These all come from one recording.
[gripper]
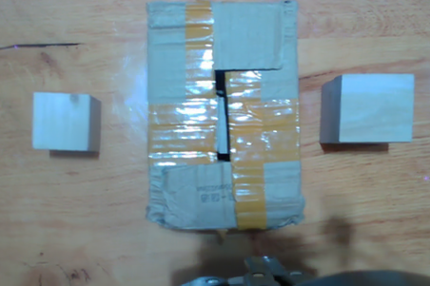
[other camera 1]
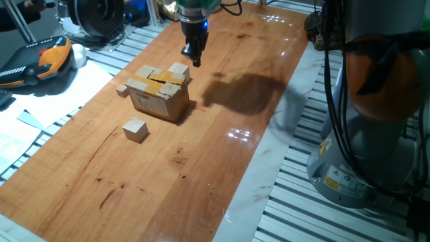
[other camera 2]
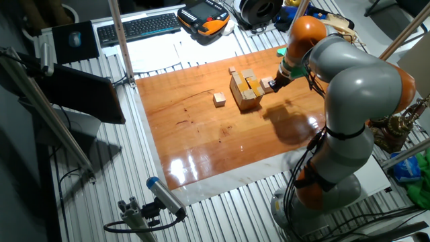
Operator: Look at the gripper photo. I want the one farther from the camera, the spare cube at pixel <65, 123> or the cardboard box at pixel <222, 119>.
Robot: spare cube
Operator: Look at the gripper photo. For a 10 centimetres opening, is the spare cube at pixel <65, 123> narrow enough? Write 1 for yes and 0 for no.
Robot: 1
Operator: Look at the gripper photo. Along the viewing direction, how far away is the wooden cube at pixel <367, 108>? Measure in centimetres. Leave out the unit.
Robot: 36.5
